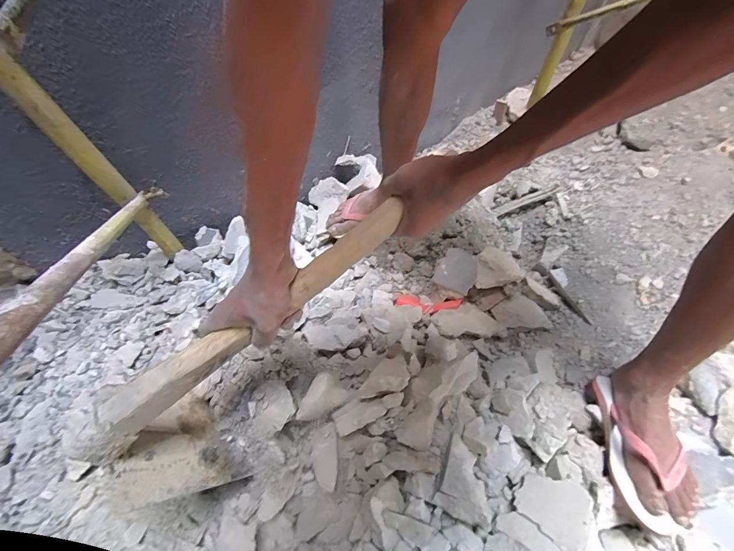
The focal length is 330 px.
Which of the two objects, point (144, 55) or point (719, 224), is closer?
point (144, 55)

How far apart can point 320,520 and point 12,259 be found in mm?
779

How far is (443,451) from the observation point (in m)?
0.553

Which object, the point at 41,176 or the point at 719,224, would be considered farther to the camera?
the point at 719,224

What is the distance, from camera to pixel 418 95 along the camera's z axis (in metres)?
0.570

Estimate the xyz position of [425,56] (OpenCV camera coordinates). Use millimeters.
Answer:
(88, -327, 500)

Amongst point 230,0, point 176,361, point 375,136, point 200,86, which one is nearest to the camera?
point 230,0

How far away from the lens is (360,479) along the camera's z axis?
22.17 inches

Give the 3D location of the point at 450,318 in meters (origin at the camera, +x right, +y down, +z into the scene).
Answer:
(0.183, 0.094, 0.732)

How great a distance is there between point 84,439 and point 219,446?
182 mm

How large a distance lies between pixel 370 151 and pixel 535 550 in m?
1.000

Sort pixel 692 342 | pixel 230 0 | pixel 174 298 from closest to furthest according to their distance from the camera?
pixel 230 0 → pixel 692 342 → pixel 174 298

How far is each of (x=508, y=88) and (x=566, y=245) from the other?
2.213 feet

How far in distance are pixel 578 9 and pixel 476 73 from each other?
0.956ft

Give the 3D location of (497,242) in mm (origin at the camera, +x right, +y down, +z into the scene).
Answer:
(342, -87, 881)

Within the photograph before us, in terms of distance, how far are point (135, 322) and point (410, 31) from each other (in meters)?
0.741

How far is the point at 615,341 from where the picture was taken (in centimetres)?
68.4

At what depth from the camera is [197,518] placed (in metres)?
0.532

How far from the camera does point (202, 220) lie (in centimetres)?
87.0

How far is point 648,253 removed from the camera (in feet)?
2.479

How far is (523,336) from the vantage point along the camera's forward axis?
0.763 metres

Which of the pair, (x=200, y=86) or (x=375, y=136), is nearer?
(x=200, y=86)

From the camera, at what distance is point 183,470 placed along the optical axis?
1.470 ft
